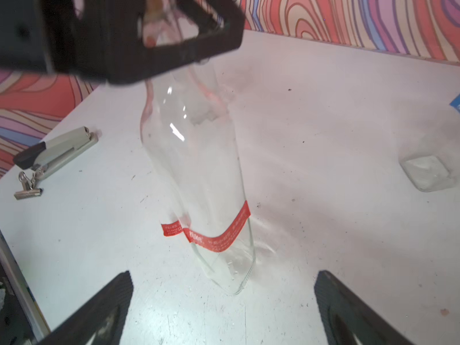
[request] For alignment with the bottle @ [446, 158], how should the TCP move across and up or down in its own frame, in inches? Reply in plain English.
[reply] The in-plane displacement from the gripper axis to the bottle @ [446, 158] amounts to 12.5 in to the right and 0.8 in down.
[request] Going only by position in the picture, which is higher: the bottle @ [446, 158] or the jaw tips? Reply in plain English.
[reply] In the picture, the bottle @ [446, 158] appears higher than the jaw tips.
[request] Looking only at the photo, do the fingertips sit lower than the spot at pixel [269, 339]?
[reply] No.
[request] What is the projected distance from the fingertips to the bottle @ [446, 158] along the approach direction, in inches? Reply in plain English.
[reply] The along-axis distance from the fingertips to the bottle @ [446, 158] works out to 7.8 in.
